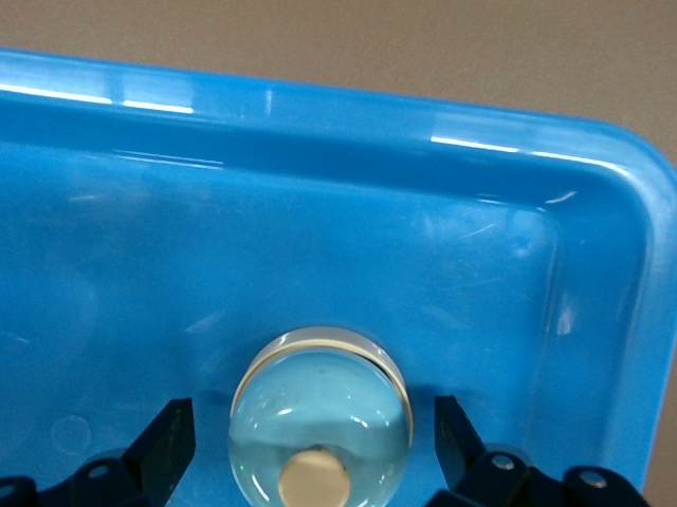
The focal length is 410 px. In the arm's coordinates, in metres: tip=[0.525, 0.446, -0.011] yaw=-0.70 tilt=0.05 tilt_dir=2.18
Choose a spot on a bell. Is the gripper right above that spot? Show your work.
Bell: at (319, 426)
Spot straight below the gripper: (314, 403)
Gap right in the picture ≈ 0.007 m
Gap up in the picture ≈ 0.015 m (measured parallel to the ground, though from here the point appears below the landing spot)
Picture right, in the arm's axes = (cos(yaw), sin(yaw)) = (cos(-0.70), sin(-0.70)) = (0.765, -0.644)
Picture up, in the arm's axes = (-sin(yaw), cos(yaw)) = (0.644, 0.765)
Move = gap right × picture right + gap up × picture up = 0.007 × (0.765, -0.644) + 0.015 × (0.644, 0.765) = (0.015, 0.007) m
Goal = tip + move = (0.525, 0.446) + (0.015, 0.007) = (0.540, 0.453) m
Distance to move = √(0.015² + 0.007²) = 0.017 m
Lined up (within 0.02 m)? 0.017 < 0.02, so yes
